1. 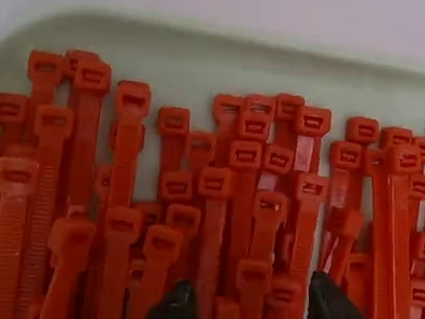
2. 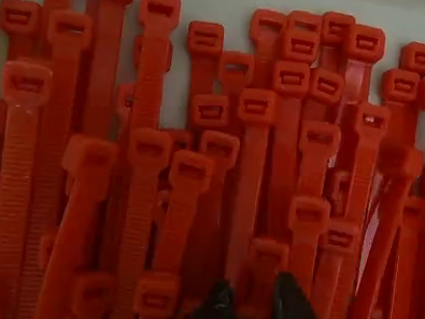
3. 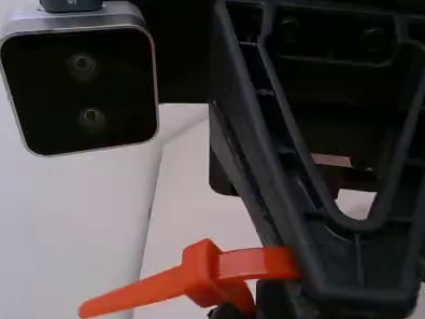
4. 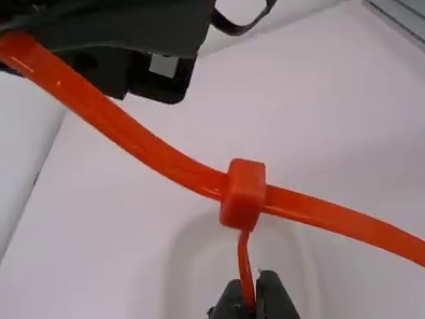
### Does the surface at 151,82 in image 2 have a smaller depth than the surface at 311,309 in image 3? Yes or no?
No.

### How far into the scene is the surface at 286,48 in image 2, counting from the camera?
Around 0.104 m.

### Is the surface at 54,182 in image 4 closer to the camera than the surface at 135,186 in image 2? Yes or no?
No.

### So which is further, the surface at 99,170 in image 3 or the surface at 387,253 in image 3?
The surface at 99,170 in image 3.

